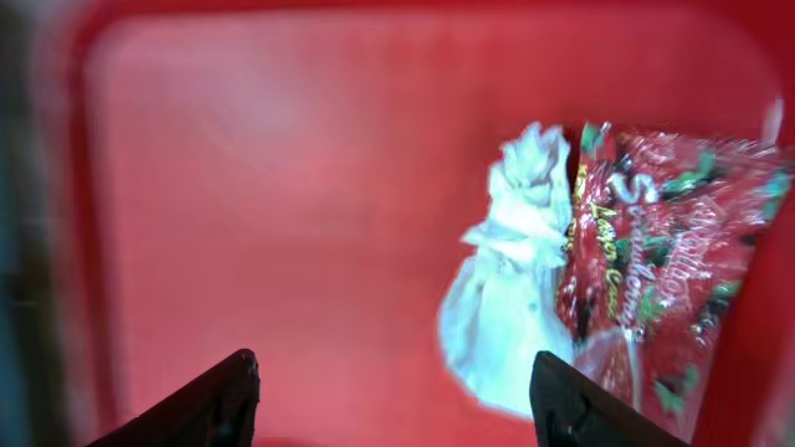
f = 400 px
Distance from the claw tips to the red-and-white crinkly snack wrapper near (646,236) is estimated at 3.4 inches.
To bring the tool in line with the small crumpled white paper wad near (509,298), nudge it right.
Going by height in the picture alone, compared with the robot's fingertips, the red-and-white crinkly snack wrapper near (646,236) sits higher.
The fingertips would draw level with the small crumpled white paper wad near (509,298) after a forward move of 0.9 inches.
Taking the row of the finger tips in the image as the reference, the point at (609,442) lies below it.
